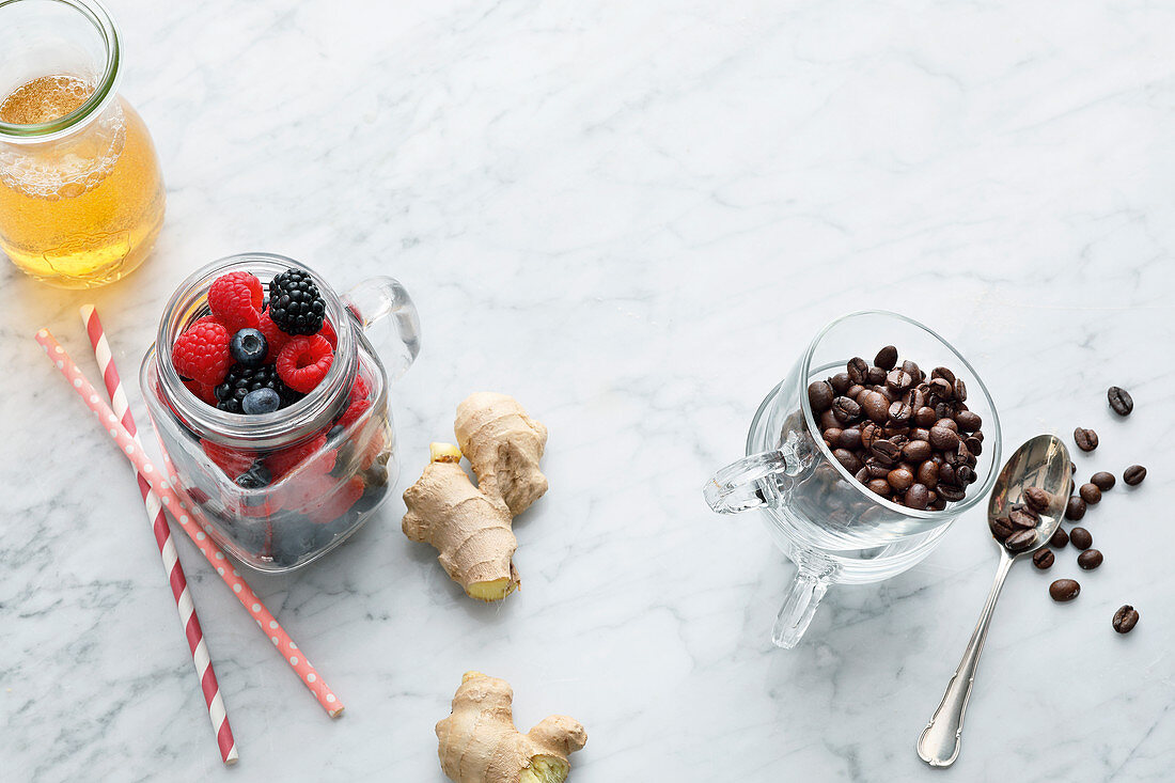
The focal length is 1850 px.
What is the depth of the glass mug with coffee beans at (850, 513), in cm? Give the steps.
Edges: (772, 642), (998, 415)
True size: about 12.3 cm
Apparent size = sqrt((998 - 772)^2 + (642 - 415)^2) = 320 px
Distance = focal length * true size / apparent size = 1850 * 12.3 / 320 = 71.1 cm
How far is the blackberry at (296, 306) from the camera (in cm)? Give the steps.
Edges: (296, 268), (296, 335)
True size: about 2.4 cm
Apparent size = 335 - 268 = 67 px
Distance = focal length * true size / apparent size = 1850 * 2.4 / 67 = 66.3 cm
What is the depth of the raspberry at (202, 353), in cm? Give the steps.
Edges: (205, 321), (205, 385)
True size: about 2.3 cm
Apparent size = 385 - 321 = 64 px
Distance = focal length * true size / apparent size = 1850 * 2.3 / 64 = 66.5 cm
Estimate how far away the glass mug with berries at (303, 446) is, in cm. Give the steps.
Edges: (279, 254), (279, 573)
True size: about 11.6 cm
Apparent size = 573 - 254 = 319 px
Distance = focal length * true size / apparent size = 1850 * 11.6 / 319 = 67.3 cm
